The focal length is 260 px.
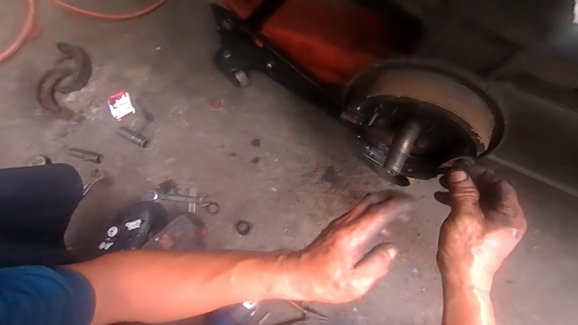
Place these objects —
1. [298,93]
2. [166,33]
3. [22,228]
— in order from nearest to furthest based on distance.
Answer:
[22,228] → [298,93] → [166,33]

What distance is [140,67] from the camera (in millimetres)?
714

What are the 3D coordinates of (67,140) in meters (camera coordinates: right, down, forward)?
(-0.579, -0.058, 0.668)

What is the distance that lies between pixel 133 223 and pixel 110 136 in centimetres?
26.4

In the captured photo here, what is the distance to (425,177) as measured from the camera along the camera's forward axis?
339 mm

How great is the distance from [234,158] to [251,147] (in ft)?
0.166

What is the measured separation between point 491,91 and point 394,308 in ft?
1.608

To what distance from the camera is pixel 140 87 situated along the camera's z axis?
69.6 centimetres

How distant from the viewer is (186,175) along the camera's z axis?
62.3cm

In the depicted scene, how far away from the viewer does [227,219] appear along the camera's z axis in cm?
59.2

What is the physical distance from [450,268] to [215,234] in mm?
467

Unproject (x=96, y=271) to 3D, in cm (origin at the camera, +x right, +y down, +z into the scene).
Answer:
(-19.7, 11.2, 26.0)

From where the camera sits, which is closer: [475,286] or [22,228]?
[475,286]

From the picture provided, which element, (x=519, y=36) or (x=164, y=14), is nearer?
(x=519, y=36)

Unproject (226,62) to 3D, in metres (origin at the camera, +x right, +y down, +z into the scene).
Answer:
(-0.148, -0.238, 0.604)

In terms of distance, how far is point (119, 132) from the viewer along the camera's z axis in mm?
648

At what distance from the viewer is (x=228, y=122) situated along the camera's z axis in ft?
2.176

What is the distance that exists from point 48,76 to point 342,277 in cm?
89.0

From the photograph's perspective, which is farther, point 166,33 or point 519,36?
point 166,33

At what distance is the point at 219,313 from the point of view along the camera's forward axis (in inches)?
19.13

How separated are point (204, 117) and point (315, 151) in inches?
11.81

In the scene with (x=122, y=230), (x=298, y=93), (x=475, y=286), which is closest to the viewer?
(x=475, y=286)

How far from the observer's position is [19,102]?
69.2cm
